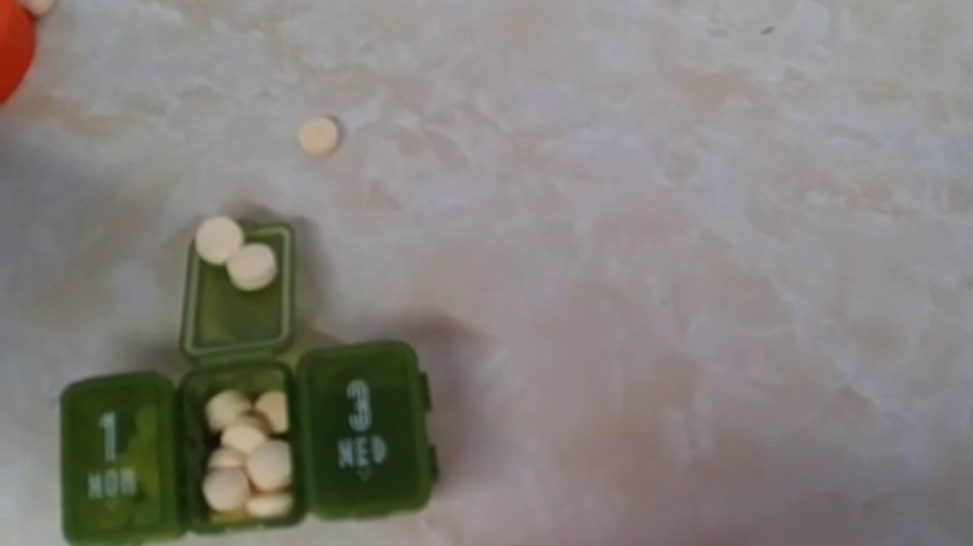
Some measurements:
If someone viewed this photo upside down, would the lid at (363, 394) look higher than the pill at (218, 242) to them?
yes
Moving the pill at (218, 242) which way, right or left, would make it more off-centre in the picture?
left
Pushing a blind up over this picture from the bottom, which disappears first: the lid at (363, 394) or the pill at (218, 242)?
the lid
